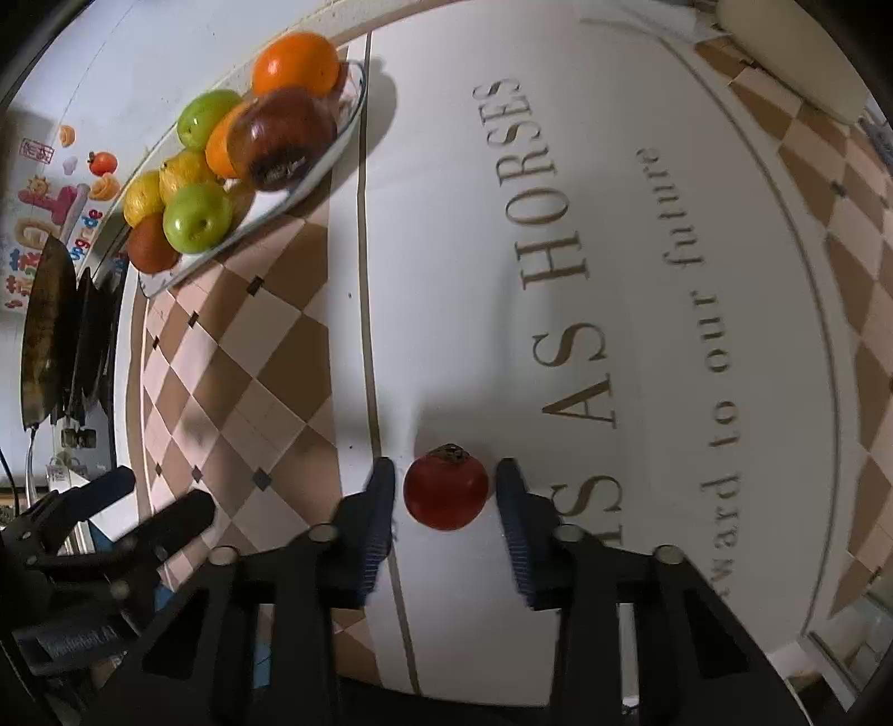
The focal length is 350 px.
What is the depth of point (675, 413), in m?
0.113
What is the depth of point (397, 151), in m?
0.165
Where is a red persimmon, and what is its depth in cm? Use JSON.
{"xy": [445, 489], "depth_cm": 11.6}
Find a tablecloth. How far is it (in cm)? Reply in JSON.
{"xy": [558, 252], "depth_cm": 13.3}
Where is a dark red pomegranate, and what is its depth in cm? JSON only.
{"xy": [279, 137], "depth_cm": 13.0}
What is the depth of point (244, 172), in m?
0.143
